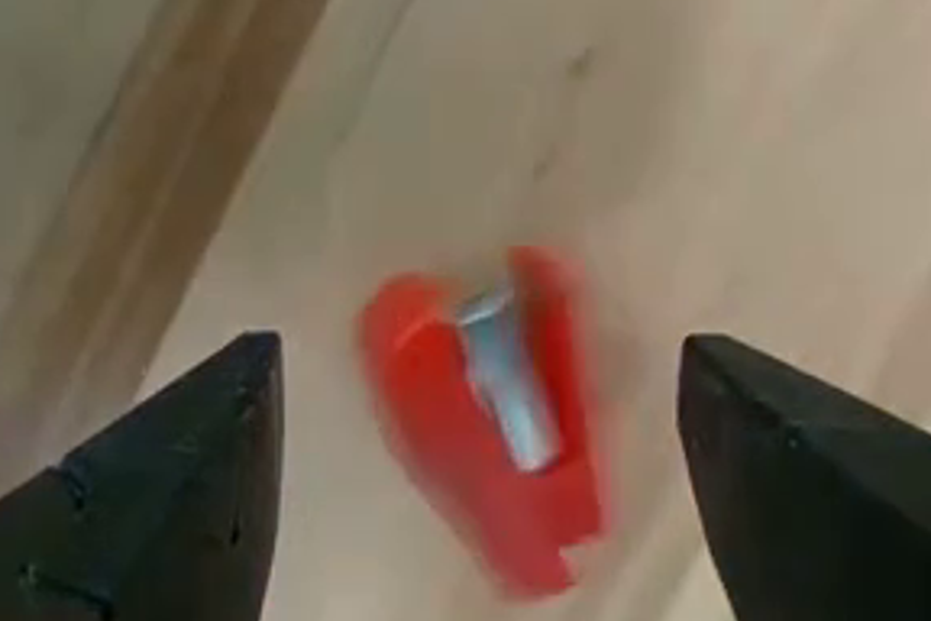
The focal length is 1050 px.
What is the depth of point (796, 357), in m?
0.141
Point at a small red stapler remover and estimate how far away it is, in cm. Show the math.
Position in the image: (473, 418)
Opposite edges: (464, 297), (523, 595)
Apparent span = sqrt((523 - 464)**2 + (595 - 297)**2) = 304 px
Physical span ~ 3.6 cm
Depth = focal length * physical span / apparent span = 1050 * 3.6 / 304 = 12.4 cm
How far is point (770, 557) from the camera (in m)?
0.085
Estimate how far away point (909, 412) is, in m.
0.146
